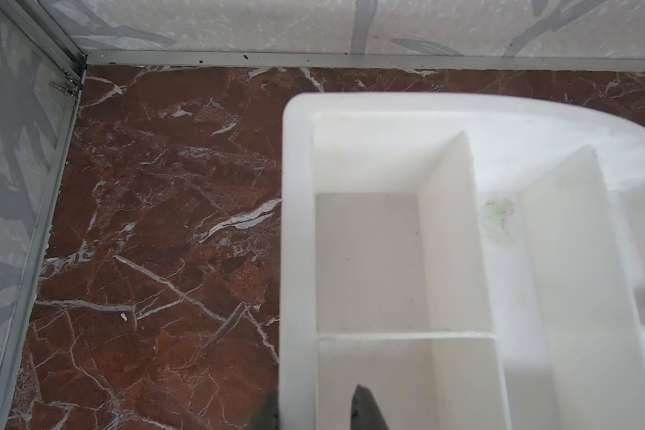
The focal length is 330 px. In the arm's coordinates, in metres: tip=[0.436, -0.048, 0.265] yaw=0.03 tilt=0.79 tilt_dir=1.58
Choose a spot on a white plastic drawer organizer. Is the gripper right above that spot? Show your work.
White plastic drawer organizer: pixel (296, 229)
Spot straight below the gripper: (317, 405)
Error right in the image ~ -0.007 m
Error up in the image ~ 0.045 m
Image right, in the arm's axes = (cos(yaw), sin(yaw)) = (cos(0.03), sin(0.03)) = (1.000, 0.030)
Image up, in the arm's axes = (-sin(yaw), cos(yaw)) = (-0.030, 1.000)
Move = error right * image right + error up * image up = -0.007 * (1.000, 0.030) + 0.045 * (-0.030, 1.000) = (-0.008, 0.045) m
New position = tip + move = (0.436, -0.048) + (-0.008, 0.045) = (0.428, -0.003) m
Length of the move = sqrt((-0.008)**2 + 0.045**2) = 0.046 m
Lined up (within 0.02 m)? 0.046 >= 0.02, so no
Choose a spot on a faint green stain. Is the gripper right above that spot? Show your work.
Faint green stain: pixel (498, 214)
Spot straight below the gripper: (317, 405)
Error right in the image ~ 0.089 m
Error up in the image ~ 0.070 m
Image right, in the arm's axes = (cos(yaw), sin(yaw)) = (cos(0.03), sin(0.03)) = (1.000, 0.030)
Image up, in the arm's axes = (-sin(yaw), cos(yaw)) = (-0.030, 1.000)
Move = error right * image right + error up * image up = 0.089 * (1.000, 0.030) + 0.070 * (-0.030, 1.000) = (0.087, 0.073) m
New position = tip + move = (0.436, -0.048) + (0.087, 0.073) = (0.523, 0.025) m
Length of the move = sqrt(0.087**2 + 0.073**2) = 0.114 m
Lined up (within 0.02 m)? 0.114 >= 0.02, so no
